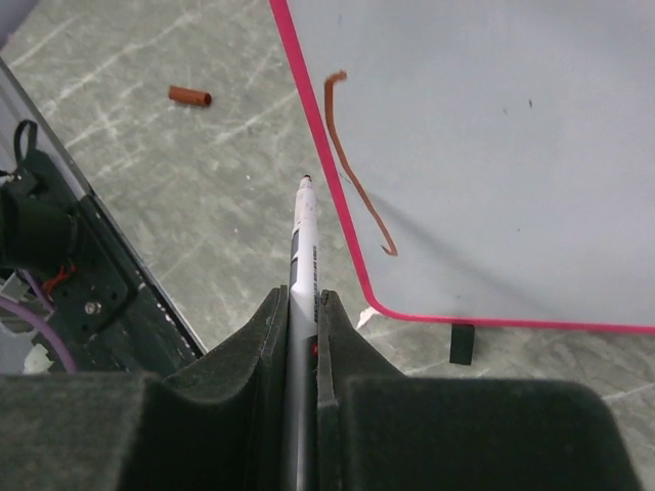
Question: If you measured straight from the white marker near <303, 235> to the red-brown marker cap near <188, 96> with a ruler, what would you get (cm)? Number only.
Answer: 28.3

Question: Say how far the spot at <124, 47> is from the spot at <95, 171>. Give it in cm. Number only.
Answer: 12.7

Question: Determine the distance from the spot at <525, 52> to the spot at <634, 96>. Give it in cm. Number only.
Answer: 3.9

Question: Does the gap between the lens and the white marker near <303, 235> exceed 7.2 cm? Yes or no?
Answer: yes

